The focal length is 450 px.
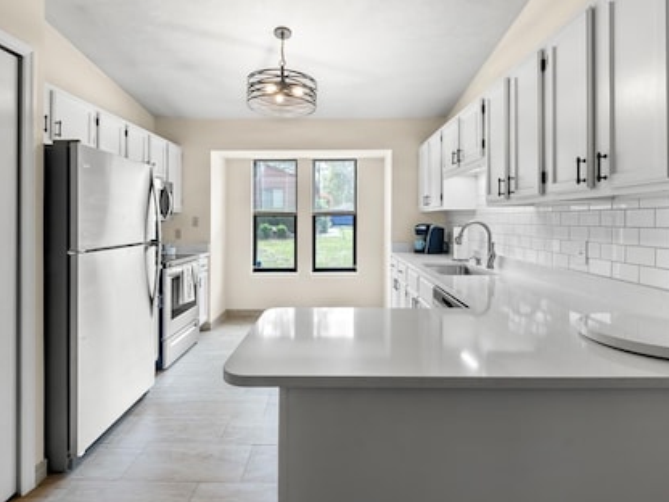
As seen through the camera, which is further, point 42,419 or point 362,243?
point 362,243

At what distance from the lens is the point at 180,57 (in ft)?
11.4

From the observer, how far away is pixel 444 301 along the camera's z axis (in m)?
2.53

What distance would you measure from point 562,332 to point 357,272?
466cm

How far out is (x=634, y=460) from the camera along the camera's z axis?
115 cm

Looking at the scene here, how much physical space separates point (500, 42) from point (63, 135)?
126 inches

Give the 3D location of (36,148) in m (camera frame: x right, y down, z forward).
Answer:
(-1.41, -0.49, 2.07)

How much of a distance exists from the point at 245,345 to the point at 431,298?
1.85 meters

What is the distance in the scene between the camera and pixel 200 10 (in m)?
2.77

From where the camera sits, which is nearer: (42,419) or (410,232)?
(42,419)

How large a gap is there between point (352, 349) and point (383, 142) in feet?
14.3

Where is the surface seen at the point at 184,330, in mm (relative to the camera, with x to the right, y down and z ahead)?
(-1403, 724, 4248)

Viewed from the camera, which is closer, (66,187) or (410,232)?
(66,187)

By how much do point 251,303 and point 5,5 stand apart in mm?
4629

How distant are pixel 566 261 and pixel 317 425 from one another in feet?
6.14

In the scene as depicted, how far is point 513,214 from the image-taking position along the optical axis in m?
3.22

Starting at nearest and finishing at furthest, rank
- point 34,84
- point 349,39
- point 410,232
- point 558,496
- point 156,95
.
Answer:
point 558,496 → point 34,84 → point 349,39 → point 156,95 → point 410,232

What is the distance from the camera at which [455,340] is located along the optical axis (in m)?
1.39

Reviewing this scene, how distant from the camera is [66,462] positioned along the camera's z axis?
2291 mm

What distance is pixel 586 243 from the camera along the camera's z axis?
2.26m

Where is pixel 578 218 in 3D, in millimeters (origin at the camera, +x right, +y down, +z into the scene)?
(1251, -178, 2331)

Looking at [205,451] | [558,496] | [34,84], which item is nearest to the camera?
[558,496]

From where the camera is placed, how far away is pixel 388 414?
1160mm
